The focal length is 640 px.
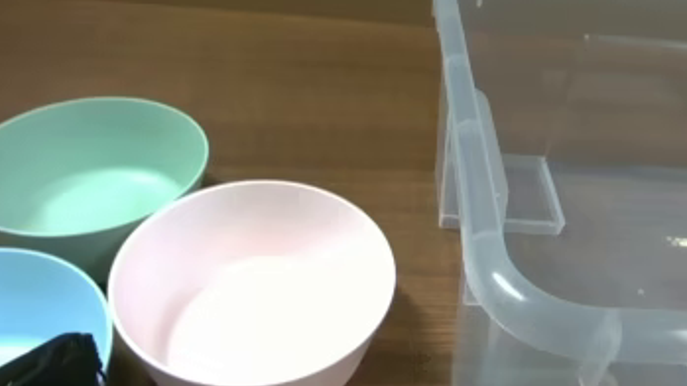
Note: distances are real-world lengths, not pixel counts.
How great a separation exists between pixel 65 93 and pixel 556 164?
349mm

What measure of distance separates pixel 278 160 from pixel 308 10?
0.24m

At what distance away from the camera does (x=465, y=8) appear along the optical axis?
1.186 feet

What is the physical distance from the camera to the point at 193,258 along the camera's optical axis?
1.048 ft

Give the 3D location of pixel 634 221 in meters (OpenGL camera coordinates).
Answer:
(0.179, -0.018, -0.379)

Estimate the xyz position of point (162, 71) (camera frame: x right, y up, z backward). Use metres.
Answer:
(-0.138, 0.094, -0.503)

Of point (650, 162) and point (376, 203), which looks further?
point (650, 162)

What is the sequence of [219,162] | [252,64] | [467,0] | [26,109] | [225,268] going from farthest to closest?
[252,64], [26,109], [219,162], [467,0], [225,268]

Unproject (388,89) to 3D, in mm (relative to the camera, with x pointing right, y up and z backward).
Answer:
(36, 81, -496)

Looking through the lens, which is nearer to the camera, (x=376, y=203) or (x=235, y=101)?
(x=376, y=203)

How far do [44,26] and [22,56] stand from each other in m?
0.06

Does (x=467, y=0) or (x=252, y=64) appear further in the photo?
(x=252, y=64)

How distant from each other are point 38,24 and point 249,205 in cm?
34.9

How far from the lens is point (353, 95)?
48.8cm

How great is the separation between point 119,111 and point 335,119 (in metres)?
0.15

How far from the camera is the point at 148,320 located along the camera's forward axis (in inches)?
11.58

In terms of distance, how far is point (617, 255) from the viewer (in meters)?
0.36

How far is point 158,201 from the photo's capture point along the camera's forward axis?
1.244 ft

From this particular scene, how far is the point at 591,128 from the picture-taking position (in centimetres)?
40.5

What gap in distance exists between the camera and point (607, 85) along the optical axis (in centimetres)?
38.6

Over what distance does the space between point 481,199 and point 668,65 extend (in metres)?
0.27

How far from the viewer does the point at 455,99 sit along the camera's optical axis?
0.23 m

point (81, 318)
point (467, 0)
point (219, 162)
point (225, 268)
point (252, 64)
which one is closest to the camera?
point (81, 318)
